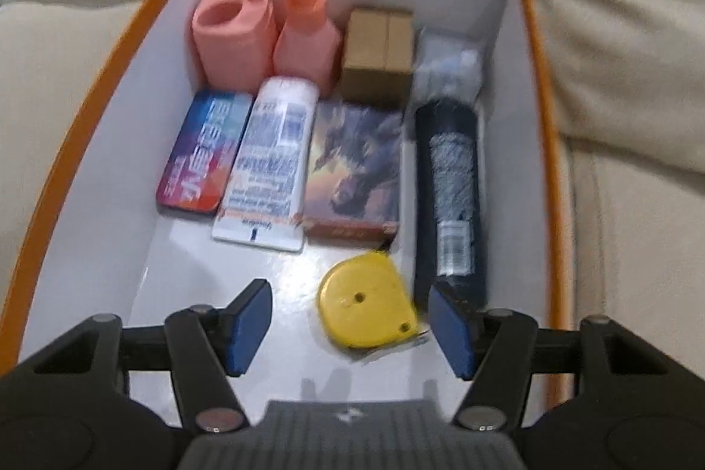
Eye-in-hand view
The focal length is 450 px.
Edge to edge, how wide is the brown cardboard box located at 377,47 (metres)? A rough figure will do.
It measures about 0.04 meters.
